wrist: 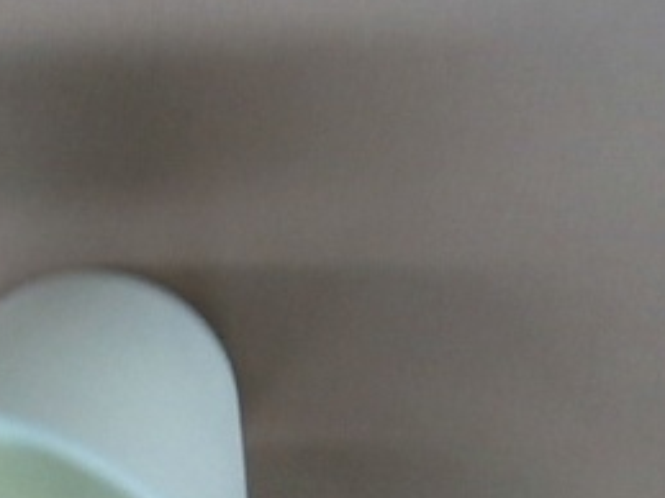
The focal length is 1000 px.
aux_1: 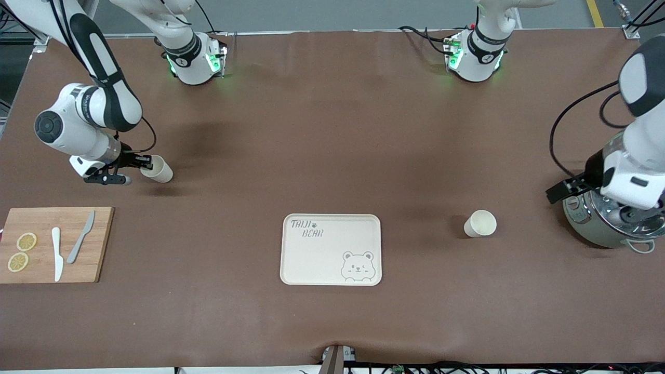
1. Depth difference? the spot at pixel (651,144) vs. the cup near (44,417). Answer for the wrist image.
5.6 cm
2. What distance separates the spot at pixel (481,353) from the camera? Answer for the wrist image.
19.6 cm
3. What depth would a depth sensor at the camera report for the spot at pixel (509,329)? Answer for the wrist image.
19.5 cm
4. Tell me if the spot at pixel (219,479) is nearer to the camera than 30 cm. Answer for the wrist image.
Yes
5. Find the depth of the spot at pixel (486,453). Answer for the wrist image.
20.3 cm
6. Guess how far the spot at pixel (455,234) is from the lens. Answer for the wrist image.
18.9 cm
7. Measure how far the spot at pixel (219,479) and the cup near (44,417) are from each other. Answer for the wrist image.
3.5 cm
